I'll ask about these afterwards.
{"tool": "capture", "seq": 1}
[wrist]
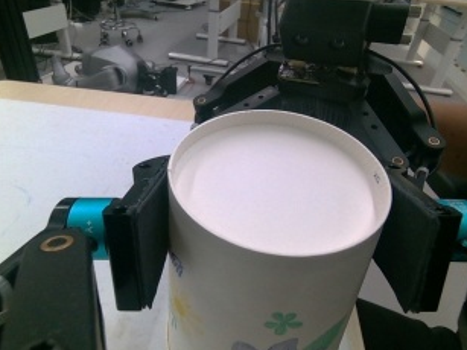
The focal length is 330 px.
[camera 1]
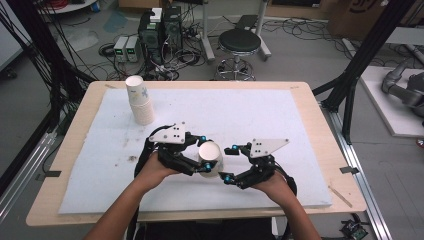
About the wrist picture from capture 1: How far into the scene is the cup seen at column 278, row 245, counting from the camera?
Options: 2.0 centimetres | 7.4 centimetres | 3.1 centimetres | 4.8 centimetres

7.4 centimetres

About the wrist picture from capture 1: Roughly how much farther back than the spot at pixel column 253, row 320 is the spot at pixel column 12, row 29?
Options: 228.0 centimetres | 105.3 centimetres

105.3 centimetres

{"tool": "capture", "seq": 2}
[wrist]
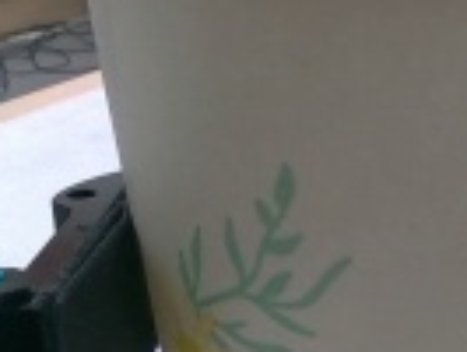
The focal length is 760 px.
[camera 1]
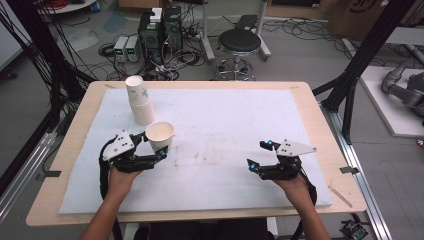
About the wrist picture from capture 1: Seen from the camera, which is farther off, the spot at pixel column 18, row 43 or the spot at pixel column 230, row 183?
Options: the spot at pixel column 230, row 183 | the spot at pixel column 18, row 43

the spot at pixel column 18, row 43

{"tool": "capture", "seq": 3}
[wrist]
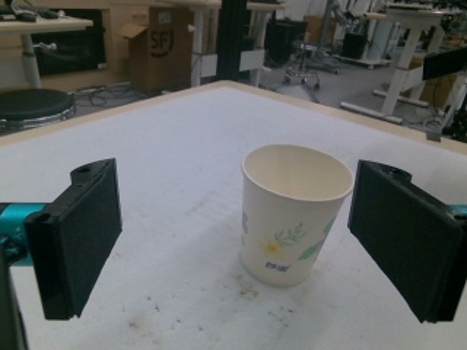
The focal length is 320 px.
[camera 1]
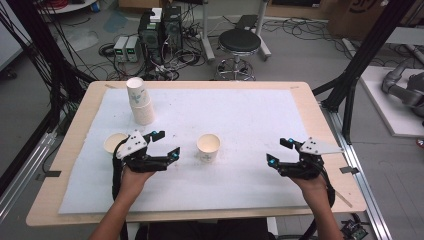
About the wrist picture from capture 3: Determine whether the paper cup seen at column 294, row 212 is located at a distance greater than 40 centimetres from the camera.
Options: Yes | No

No

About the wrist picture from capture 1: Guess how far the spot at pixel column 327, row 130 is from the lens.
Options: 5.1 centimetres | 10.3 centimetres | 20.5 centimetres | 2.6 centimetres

10.3 centimetres

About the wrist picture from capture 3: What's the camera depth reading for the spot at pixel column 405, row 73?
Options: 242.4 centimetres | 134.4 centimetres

242.4 centimetres

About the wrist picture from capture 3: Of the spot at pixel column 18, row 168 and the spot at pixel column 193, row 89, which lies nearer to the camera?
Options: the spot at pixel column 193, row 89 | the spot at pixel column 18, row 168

the spot at pixel column 18, row 168

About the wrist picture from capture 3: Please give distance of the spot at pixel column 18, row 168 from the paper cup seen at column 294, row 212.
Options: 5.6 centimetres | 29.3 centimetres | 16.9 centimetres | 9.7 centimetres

29.3 centimetres

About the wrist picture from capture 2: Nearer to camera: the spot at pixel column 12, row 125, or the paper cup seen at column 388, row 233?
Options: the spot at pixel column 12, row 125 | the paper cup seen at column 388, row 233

the paper cup seen at column 388, row 233

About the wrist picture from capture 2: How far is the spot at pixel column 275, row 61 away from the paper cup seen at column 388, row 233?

1.7 centimetres

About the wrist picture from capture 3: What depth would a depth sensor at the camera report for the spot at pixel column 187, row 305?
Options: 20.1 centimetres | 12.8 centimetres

20.1 centimetres

